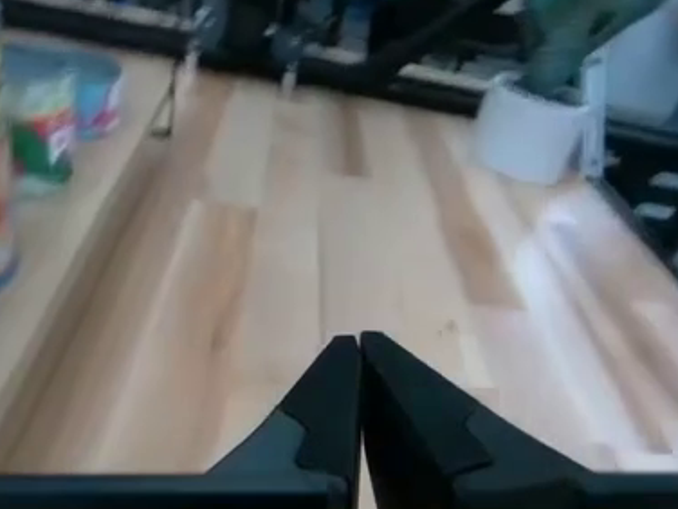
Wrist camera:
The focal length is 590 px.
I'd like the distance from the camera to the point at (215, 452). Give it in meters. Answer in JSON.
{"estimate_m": 0.229}
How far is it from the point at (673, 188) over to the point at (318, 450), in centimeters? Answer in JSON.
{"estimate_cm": 79.7}
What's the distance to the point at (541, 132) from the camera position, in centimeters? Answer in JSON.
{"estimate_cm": 52.9}
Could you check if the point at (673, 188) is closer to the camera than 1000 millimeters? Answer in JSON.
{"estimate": true}
